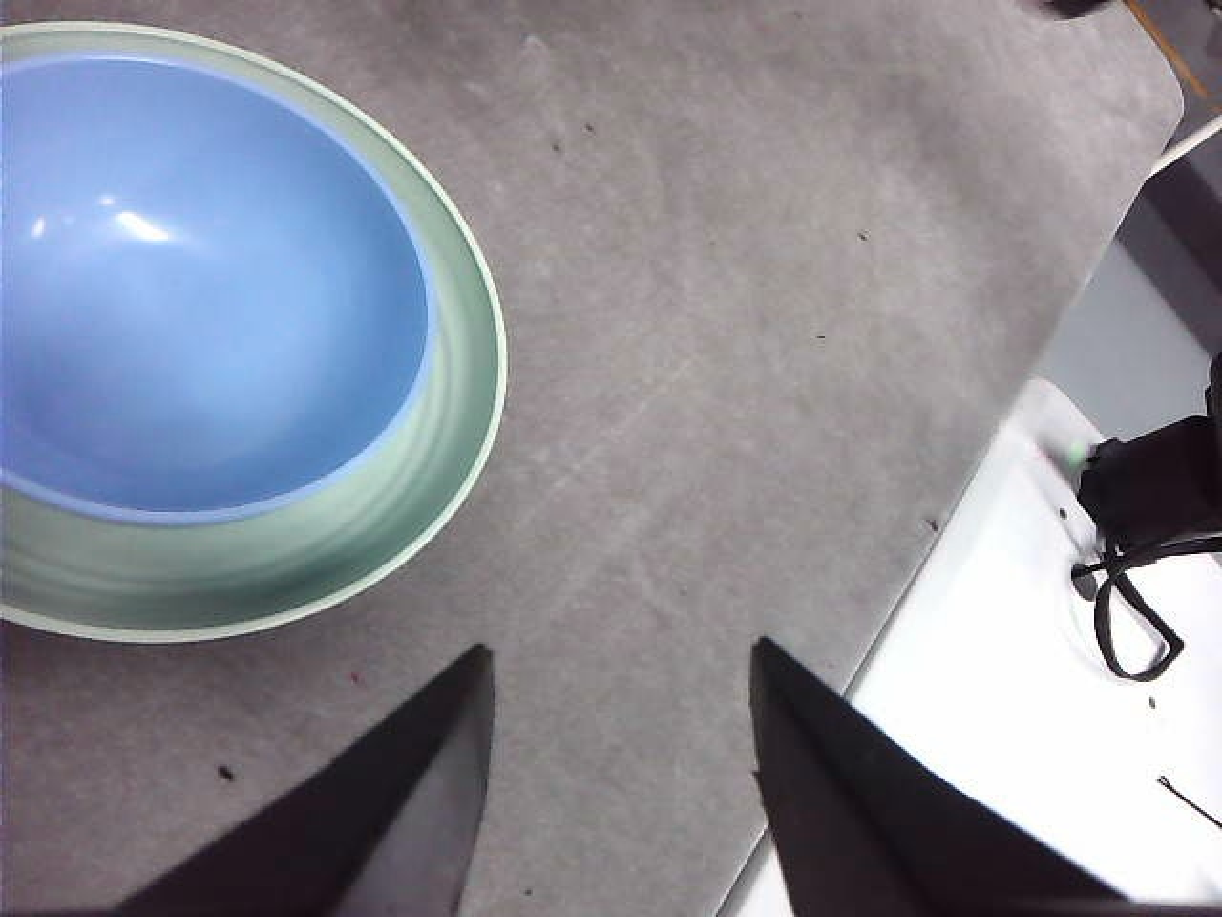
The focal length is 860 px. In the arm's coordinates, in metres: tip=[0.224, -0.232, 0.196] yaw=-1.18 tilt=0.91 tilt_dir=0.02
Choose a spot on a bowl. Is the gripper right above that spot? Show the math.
Bowl: at (191, 287)
Where the gripper would land: (386, 793)
Gap right in the image ≈ -0.084 m
Gap up in the image ≈ 0.144 m
Image right, in the arm's axes = (cos(yaw), sin(yaw)) = (cos(-1.18), sin(-1.18)) = (0.381, -0.925)
Image up, in the arm's axes = (-sin(yaw), cos(yaw)) = (0.925, 0.381)
Move = gap right × image right + gap up × image up = -0.084 × (0.381, -0.925) + 0.144 × (0.925, 0.381) = (0.101, 0.133) m
Goal = tip + move = (0.224, -0.232) + (0.101, 0.133) = (0.325, -0.099) m
Distance to move = √(0.101² + 0.133²) = 0.167 m
Lined up (within 0.02 m)? 0.167 ≥ 0.02, so no
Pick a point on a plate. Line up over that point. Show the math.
Plate: at (464, 428)
Where the gripper would land: (386, 793)
Gap right in the image ≈ 0.004 m
Gap up in the image ≈ 0.109 m
Image right, in the arm's axes = (cos(yaw), sin(yaw)) = (cos(-1.18), sin(-1.18)) = (0.381, -0.925)
Image up, in the arm's axes = (-sin(yaw), cos(yaw)) = (0.925, 0.381)
Move = gap right × image right + gap up × image up = 0.004 × (0.381, -0.925) + 0.109 × (0.925, 0.381) = (0.102, 0.038) m
Goal = tip + move = (0.224, -0.232) + (0.102, 0.038) = (0.326, -0.194) m
Distance to move = √(0.102² + 0.038²) = 0.109 m
Lined up to begin with (within 0.02 m)? 0.109 ≥ 0.02, so no
